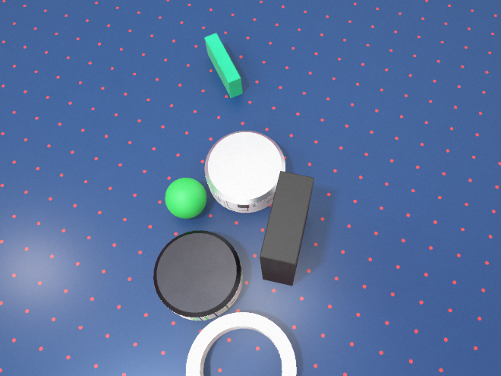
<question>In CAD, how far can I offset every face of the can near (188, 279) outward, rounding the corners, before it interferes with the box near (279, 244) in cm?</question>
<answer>about 2.0 centimetres</answer>
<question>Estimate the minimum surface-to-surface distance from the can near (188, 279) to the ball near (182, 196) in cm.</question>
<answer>about 1.8 centimetres</answer>
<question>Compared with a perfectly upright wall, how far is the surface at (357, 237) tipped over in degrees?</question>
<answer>about 90 degrees</answer>
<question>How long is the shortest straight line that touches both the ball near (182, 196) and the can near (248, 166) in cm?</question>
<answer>about 0.5 centimetres</answer>
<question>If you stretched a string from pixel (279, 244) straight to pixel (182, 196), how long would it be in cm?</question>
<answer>about 13.1 centimetres</answer>
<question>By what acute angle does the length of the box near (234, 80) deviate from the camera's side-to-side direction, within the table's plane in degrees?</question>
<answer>about 65 degrees</answer>
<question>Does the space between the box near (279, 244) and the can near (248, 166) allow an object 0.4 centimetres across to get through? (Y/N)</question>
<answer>Y</answer>
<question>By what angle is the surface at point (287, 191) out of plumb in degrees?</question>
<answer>about 90 degrees</answer>
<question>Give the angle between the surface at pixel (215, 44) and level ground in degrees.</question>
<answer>about 0 degrees</answer>
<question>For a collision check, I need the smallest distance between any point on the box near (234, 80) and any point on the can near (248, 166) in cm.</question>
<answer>about 6.1 centimetres</answer>
